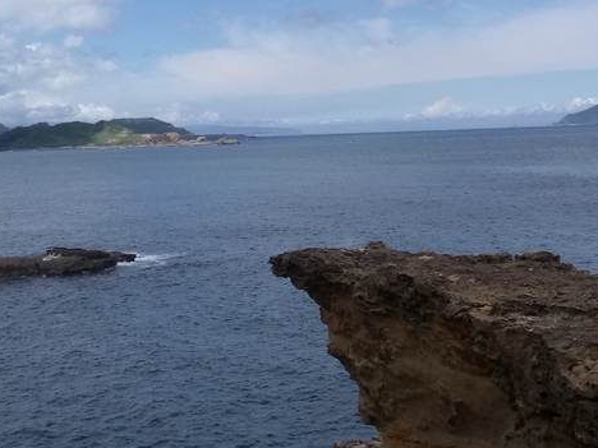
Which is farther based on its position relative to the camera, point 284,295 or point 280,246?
point 280,246

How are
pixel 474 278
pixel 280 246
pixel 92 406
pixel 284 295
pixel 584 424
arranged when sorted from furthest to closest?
pixel 280 246 → pixel 284 295 → pixel 92 406 → pixel 474 278 → pixel 584 424

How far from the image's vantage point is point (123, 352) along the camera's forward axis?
41.8 m

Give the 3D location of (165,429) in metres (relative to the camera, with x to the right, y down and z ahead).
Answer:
(-4.84, 7.50, 31.43)

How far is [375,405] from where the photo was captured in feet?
50.2

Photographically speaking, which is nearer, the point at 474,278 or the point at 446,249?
the point at 474,278

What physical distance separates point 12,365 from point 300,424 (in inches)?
669

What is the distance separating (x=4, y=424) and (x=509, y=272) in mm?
25453

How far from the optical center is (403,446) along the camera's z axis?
15104 mm

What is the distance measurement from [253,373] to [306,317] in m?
9.61

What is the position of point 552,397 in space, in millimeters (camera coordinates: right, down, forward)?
(2864, 1965, 9626)

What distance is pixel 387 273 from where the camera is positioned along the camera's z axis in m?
13.7

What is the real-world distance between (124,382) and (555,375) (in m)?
30.3

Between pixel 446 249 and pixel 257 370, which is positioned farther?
pixel 446 249

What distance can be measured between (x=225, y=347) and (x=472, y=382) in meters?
29.4

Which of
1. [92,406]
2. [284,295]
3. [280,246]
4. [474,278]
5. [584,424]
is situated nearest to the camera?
[584,424]

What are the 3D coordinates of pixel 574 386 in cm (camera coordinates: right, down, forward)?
(278, 164, 859)

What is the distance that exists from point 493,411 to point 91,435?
2192 centimetres

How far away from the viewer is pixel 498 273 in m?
13.2

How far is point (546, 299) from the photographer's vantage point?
11.1 m

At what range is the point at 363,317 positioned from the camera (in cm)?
1482

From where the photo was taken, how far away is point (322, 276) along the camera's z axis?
15568mm

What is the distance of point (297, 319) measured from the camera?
1803 inches
